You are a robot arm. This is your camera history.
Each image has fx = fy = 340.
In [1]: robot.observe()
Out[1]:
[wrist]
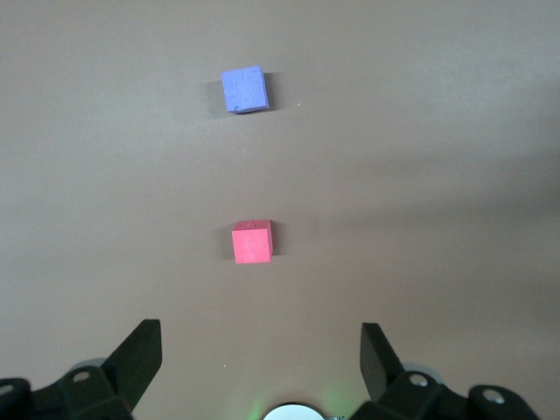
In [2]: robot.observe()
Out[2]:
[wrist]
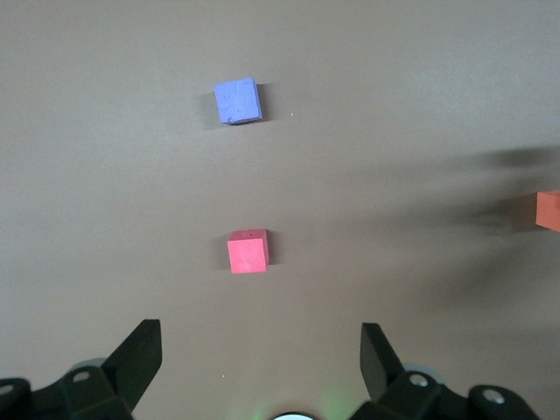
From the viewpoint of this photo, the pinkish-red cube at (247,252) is 0.565 meters away.
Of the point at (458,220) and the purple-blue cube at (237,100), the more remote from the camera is the point at (458,220).
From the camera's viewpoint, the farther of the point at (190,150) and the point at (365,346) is the point at (190,150).
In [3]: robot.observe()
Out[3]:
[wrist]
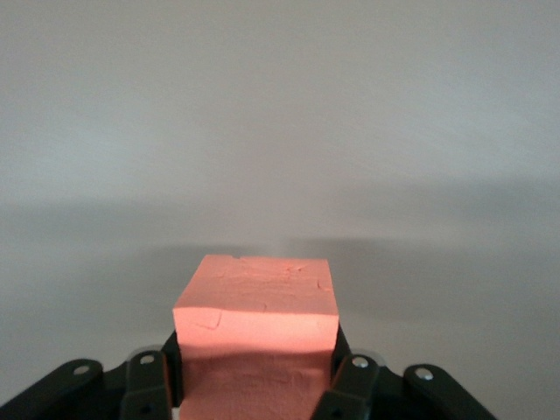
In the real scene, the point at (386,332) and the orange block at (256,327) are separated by 0.192 meters, point to point.
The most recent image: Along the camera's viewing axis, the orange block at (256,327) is 0.128 meters out.
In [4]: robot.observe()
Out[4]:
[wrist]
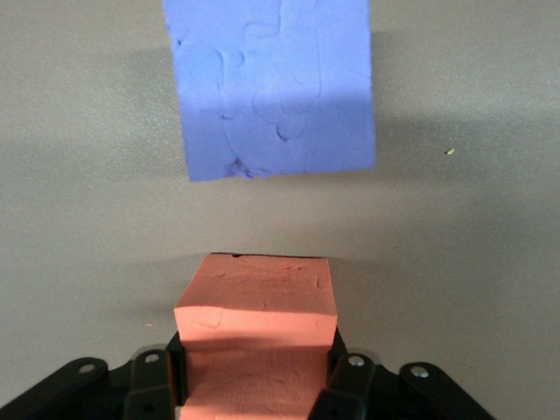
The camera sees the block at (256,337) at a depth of 0.129 meters.
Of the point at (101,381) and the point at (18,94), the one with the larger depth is the point at (18,94).
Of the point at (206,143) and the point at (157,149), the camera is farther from the point at (157,149).
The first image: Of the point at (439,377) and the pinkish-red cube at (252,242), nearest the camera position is the pinkish-red cube at (252,242).
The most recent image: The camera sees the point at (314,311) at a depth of 0.128 meters.
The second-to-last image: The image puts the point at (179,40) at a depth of 0.260 meters.
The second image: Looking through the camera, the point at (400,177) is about 0.591 meters away.
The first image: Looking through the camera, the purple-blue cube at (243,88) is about 0.510 meters away.
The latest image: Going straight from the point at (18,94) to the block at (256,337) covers 0.159 meters.
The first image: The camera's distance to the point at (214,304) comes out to 0.659 meters.
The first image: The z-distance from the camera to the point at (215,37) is 0.549 meters.
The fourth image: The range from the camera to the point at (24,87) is 0.160 meters.
